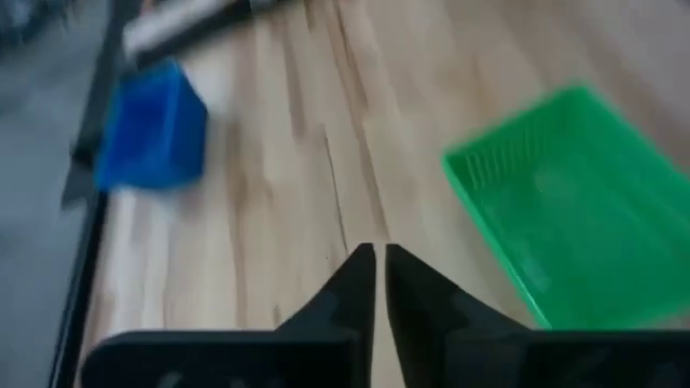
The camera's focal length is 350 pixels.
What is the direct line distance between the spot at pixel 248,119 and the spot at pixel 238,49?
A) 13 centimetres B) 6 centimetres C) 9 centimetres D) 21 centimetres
A
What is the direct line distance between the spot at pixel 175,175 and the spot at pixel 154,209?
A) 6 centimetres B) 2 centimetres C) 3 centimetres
A
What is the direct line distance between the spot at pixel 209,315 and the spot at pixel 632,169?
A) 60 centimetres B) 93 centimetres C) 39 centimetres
C
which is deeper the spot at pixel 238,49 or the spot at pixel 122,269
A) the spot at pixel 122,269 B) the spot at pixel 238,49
B
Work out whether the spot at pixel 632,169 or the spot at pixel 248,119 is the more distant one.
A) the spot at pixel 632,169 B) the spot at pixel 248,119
B
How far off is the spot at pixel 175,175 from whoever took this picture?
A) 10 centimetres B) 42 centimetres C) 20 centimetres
B
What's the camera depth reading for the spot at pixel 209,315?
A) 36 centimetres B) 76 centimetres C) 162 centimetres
A
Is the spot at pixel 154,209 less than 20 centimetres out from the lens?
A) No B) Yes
A
